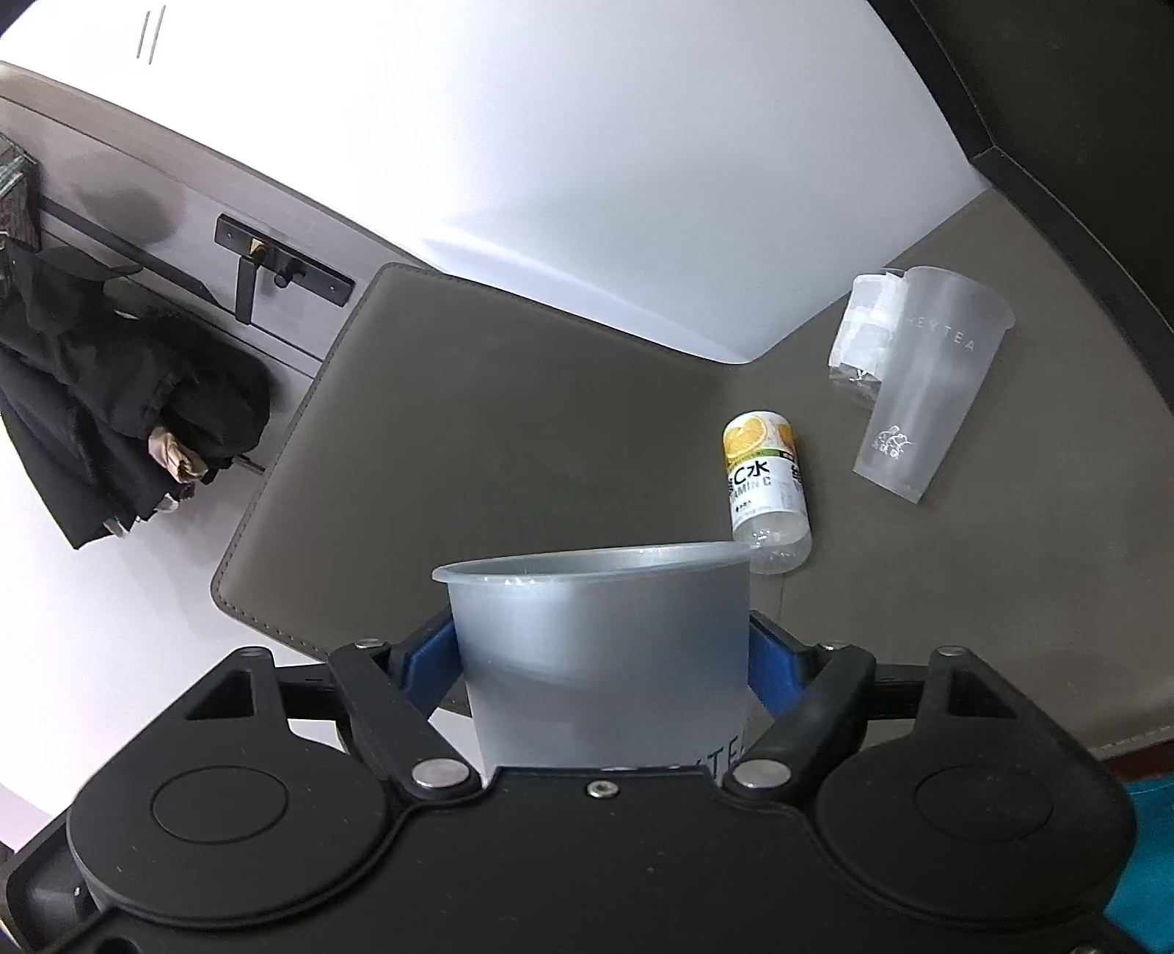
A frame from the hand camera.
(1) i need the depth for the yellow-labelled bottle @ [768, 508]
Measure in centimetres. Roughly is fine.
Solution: 39 cm
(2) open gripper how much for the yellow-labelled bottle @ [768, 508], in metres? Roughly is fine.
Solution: 0.06 m
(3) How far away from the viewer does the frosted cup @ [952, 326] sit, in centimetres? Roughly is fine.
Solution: 27 cm
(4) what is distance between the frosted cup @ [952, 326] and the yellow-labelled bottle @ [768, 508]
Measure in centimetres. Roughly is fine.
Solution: 18 cm
